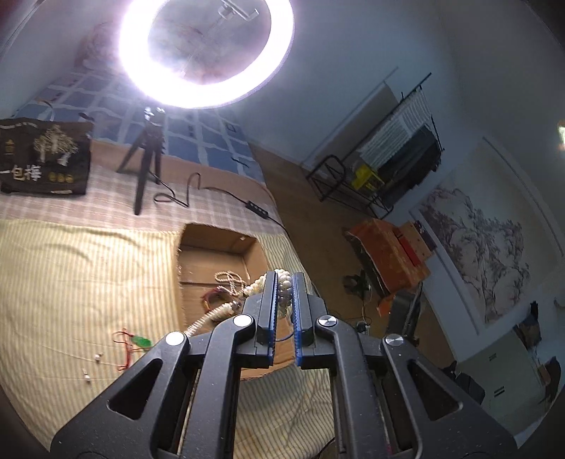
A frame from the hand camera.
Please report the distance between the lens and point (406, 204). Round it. The depth is 307 centimetres.
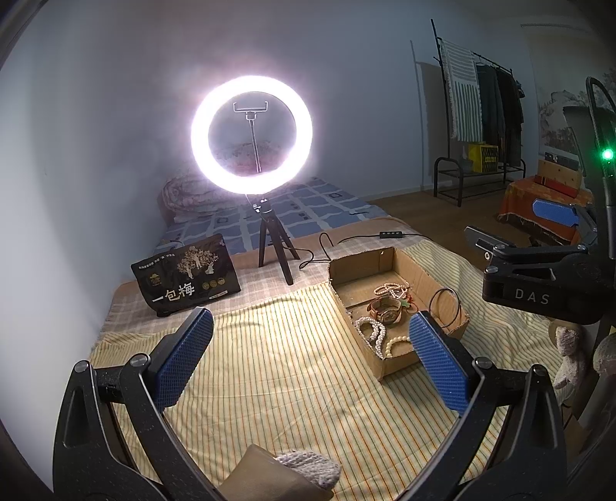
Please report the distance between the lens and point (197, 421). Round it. The depth is 25 centimetres.
